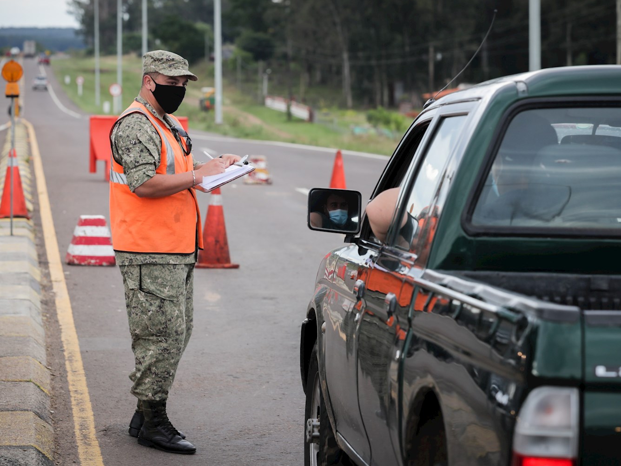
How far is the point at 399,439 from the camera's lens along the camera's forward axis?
2731mm

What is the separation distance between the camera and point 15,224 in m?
13.0

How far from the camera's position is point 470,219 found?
9.14 feet

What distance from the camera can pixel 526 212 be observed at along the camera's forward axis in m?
2.87

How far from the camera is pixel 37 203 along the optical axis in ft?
53.1

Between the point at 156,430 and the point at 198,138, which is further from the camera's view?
the point at 198,138

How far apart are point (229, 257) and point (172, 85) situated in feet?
19.6

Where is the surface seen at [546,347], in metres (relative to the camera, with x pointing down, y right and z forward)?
(0.23, 0.48, 1.90)

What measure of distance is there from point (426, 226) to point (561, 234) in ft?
1.37

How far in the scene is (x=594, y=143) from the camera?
3.12m

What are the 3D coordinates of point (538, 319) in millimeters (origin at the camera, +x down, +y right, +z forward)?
(179, 469, 1928)

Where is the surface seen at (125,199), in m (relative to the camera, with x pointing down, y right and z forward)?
(-0.18, -1.01, 5.09)

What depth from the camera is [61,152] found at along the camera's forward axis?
27.7 metres

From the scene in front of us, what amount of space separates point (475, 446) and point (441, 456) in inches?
13.6

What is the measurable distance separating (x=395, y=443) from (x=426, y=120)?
55.6 inches

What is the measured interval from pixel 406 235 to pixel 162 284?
218 centimetres

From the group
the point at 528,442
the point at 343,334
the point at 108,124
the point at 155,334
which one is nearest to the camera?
the point at 528,442

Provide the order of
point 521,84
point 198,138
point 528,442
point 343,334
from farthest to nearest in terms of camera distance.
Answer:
point 198,138 → point 343,334 → point 521,84 → point 528,442

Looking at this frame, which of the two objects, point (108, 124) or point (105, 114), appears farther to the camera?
point (105, 114)

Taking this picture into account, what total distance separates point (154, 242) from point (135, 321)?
447mm

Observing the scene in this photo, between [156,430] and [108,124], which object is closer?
[156,430]

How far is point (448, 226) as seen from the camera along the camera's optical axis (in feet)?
9.13

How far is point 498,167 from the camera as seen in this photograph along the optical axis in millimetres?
2895
